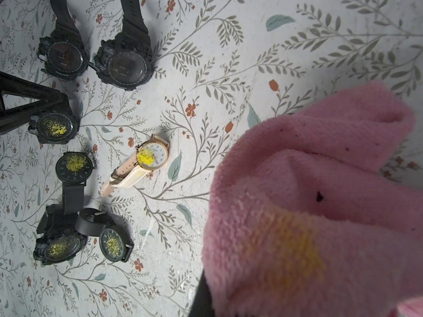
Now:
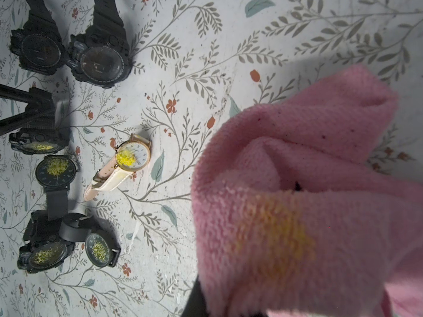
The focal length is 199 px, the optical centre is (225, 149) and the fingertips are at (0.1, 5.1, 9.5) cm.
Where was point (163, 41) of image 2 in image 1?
[185, 49]
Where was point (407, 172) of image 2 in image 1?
[416, 181]
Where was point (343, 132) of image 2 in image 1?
[368, 145]
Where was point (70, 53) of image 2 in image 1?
[100, 57]
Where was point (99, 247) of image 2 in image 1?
[113, 242]
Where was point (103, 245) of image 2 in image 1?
[117, 240]
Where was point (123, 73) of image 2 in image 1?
[145, 77]
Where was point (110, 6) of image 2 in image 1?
[136, 14]
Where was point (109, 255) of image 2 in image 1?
[123, 250]
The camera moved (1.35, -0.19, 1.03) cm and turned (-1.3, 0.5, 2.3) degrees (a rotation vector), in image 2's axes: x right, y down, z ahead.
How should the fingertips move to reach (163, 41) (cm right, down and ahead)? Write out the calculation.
Same point in image 1: (185, 49)
Lens distortion: small
With the camera's turn undone = (185, 49) rotated by (1.3, -0.5, -2.3) degrees = (179, 45)
Shift in x = 179 - 163 = 16 px
Pixels from centre = 179 - 225 = -46 px
Depth = (focal length * move right - pixels from centre * move ahead) / shift = (199 * 1.35 - (-46) * 1.03) / 16 = (268.65 - (-47.38)) / 16 = 316.03 / 16 = 19.8 cm
Right of the camera: about -6.1 cm
Down from the camera: about -10.0 cm
From the fingertips = (right, down, depth) - fingertips = (-6.1, -10.0, 19.8) - (0.1, 5.1, 9.5) = (-6.2, -15.1, 10.3) cm
Between the fingers? no
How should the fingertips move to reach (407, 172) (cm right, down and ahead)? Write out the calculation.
Same point in image 1: (416, 181)
Lens distortion: small
With the camera's turn undone = (416, 181) rotated by (1.3, -0.5, -2.3) degrees = (413, 169)
Shift in x = 413 - 407 = 6 px, too small to triangulate
Estimated depth: about 11.1 cm
Right of the camera: about 10.3 cm
Down from the camera: about 1.2 cm
From the fingertips = (right, down, depth) - fingertips = (10.3, 1.2, 11.1) - (0.1, 5.1, 9.5) = (10.2, -3.9, 1.6) cm
Between the fingers? no
